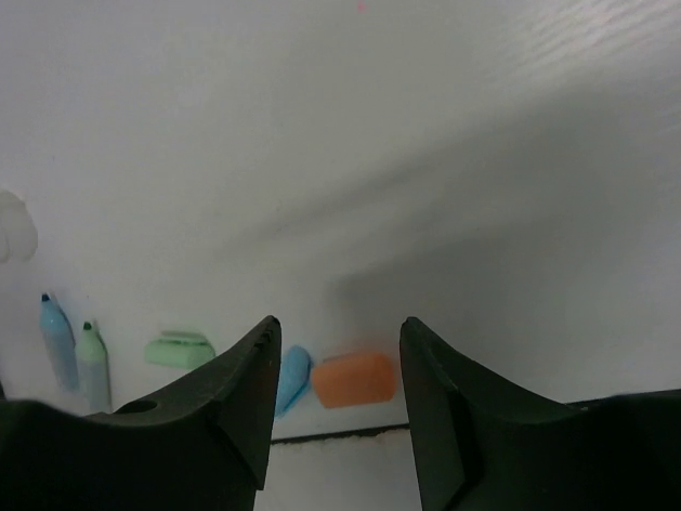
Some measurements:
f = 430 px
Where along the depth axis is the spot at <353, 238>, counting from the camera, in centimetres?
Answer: 19.2 cm
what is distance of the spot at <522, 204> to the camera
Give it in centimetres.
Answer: 15.5 cm
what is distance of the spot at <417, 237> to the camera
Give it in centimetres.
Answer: 17.8 cm
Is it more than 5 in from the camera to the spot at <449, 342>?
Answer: Yes
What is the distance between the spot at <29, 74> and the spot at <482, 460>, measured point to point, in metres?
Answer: 0.320 m
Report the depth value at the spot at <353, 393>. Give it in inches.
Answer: 8.2 in
